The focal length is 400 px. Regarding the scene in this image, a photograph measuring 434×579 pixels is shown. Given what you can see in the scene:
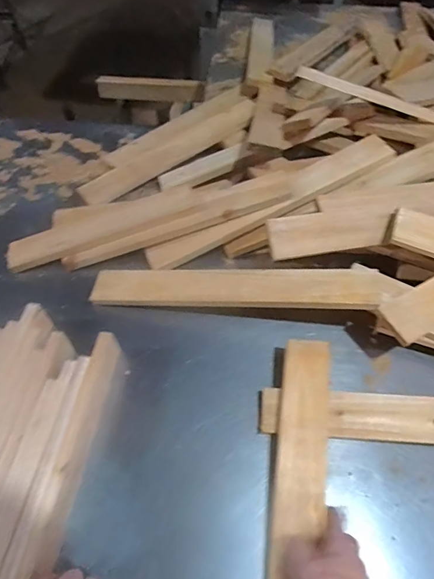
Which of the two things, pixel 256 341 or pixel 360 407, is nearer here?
pixel 360 407

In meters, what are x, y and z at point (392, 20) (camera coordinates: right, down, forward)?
(0.628, -0.962, 1.440)

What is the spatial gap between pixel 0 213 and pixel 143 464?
26.22 inches

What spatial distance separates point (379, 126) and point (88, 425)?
863 mm

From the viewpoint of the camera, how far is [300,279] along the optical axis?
693 mm

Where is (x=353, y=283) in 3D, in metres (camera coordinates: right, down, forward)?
(0.229, -0.011, 0.674)

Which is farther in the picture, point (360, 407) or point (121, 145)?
point (121, 145)

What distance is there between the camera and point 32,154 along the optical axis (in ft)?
3.371

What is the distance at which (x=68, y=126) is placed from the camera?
1112 mm

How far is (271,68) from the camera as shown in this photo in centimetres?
109.6

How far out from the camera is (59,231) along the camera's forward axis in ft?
2.724

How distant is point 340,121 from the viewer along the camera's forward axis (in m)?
0.891

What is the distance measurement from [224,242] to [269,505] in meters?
0.464

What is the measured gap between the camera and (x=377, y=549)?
549 mm

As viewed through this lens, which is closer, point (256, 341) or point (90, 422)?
point (90, 422)

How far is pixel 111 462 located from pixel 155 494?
0.260 feet

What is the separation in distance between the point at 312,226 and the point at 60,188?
24.27 inches

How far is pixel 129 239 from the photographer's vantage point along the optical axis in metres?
0.802

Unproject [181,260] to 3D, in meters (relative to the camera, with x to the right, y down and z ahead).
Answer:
(-0.069, -0.056, 0.794)

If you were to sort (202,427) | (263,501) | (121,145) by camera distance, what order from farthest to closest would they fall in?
(121,145)
(202,427)
(263,501)

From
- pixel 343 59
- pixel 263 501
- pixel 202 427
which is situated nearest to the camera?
pixel 263 501

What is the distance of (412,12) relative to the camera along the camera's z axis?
142.6 cm

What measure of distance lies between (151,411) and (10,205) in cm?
61.0
